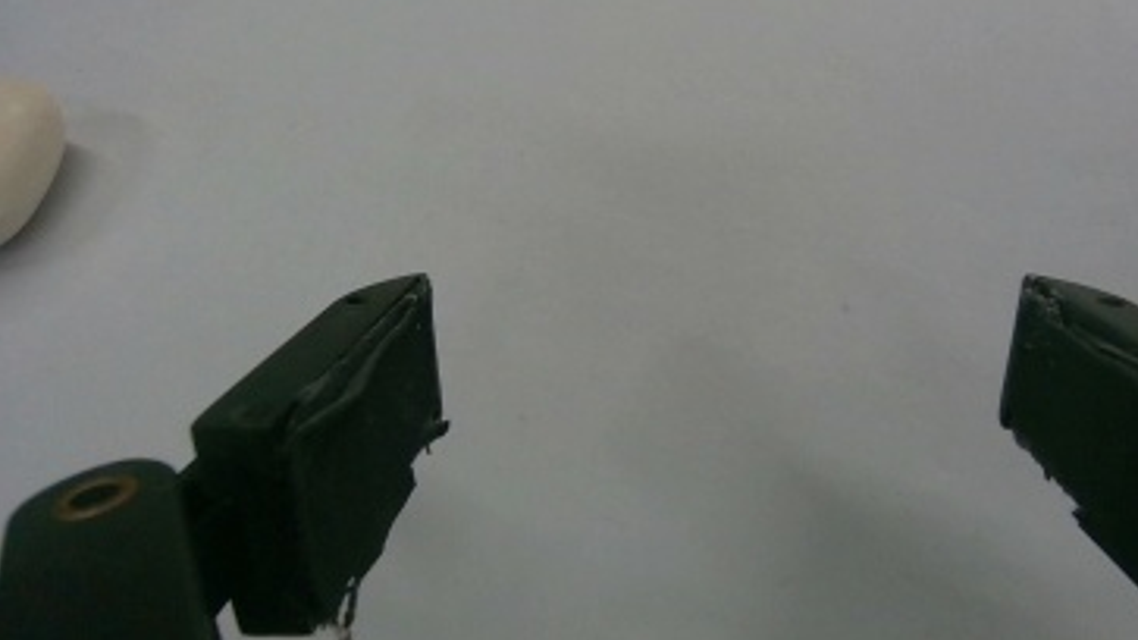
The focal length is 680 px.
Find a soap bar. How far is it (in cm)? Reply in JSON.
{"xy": [32, 130], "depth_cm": 16.1}
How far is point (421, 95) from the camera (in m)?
0.191
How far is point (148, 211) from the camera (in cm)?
17.1
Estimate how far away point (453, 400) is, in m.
0.145
